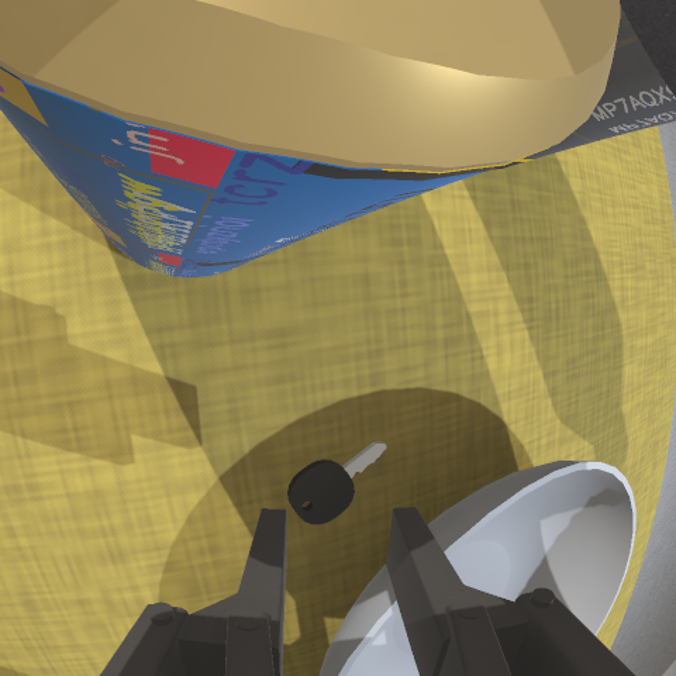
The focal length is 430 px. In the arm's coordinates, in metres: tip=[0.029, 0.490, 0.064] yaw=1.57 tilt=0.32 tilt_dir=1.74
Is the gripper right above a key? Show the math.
Key: at (328, 486)
Where the gripper would land: (288, 476)
Error right in the image ≈ 0.015 m
Error up in the image ≈ -0.004 m
Image right, in the arm's axes = (cos(yaw), sin(yaw)) = (cos(1.57), sin(1.57)) = (0.001, 1.000)
Image up, in the arm's axes = (-sin(yaw), cos(yaw)) = (-1.000, 0.001)
Move = error right × image right + error up × image up = 0.015 × (0.001, 1.000) + (-0.004) × (-1.000, 0.001) = (0.004, 0.015) m
Goal = tip + move = (0.029, 0.490) + (0.004, 0.015) = (0.033, 0.505) m
Distance to move = √(0.004² + 0.015²) = 0.016 m
Lined up (within 0.02 m)? 0.016 < 0.02, so yes
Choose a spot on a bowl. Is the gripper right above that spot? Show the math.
Bowl: at (509, 556)
Where the gripper would land: (288, 476)
Error right in the image ≈ 0.120 m
Error up in the image ≈ -0.067 m
Image right, in the arm's axes = (cos(yaw), sin(yaw)) = (cos(1.57), sin(1.57)) = (0.001, 1.000)
Image up, in the arm's axes = (-sin(yaw), cos(yaw)) = (-1.000, 0.001)
Move = error right × image right + error up × image up = 0.120 × (0.001, 1.000) + (-0.067) × (-1.000, 0.001) = (0.067, 0.120) m
Goal = tip + move = (0.029, 0.490) + (0.067, 0.120) = (0.096, 0.610) m
Distance to move = √(0.067² + 0.120²) = 0.137 m
Lined up (within 0.02 m)? 0.137 ≥ 0.02, so no
